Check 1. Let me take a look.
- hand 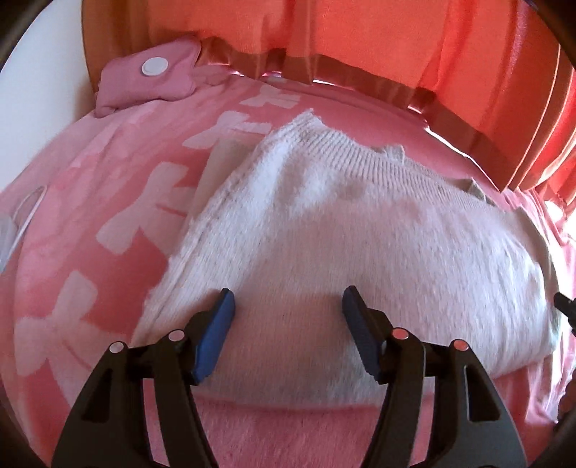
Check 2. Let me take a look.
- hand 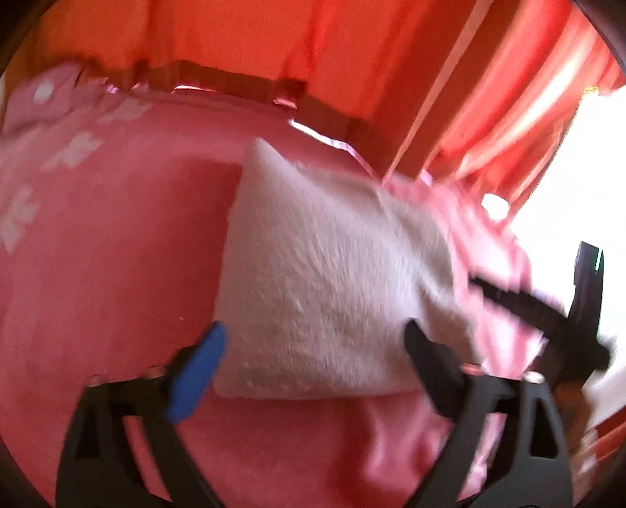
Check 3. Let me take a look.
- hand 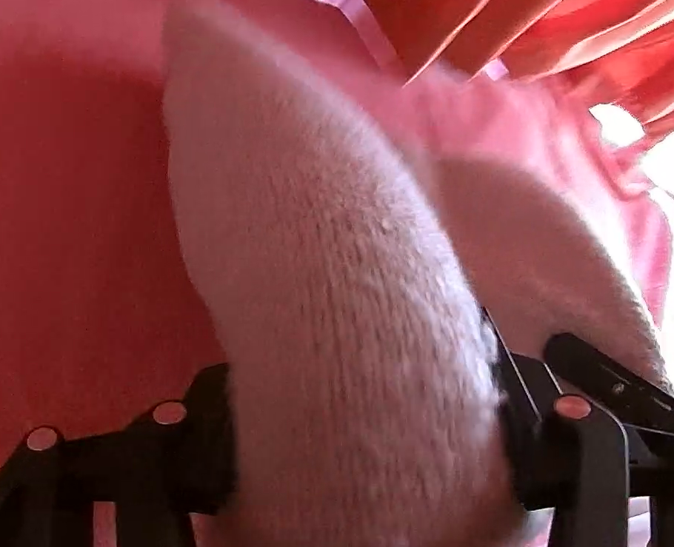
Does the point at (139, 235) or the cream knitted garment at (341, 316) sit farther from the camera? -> the point at (139, 235)
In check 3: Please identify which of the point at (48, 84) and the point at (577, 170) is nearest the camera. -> the point at (48, 84)
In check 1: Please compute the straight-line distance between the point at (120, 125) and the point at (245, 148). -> 23.9 cm
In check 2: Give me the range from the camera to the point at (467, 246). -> 46.5 cm
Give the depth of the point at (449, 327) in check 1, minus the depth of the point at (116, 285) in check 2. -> -4.5 cm
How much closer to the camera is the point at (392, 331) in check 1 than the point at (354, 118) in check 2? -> 36.0 cm
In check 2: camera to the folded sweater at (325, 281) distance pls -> 16.0 cm
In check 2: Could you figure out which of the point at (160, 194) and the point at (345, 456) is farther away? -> the point at (160, 194)
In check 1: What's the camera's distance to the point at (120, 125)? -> 23.7 cm
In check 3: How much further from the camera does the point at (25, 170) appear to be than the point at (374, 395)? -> 11.2 cm
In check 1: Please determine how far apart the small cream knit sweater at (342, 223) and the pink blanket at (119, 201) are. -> 19.6 cm
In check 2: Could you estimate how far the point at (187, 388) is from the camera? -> 6.9 cm
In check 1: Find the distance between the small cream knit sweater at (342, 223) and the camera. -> 15.4 cm
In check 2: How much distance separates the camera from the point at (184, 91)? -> 38.4 cm
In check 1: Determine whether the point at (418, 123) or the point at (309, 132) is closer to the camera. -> the point at (309, 132)
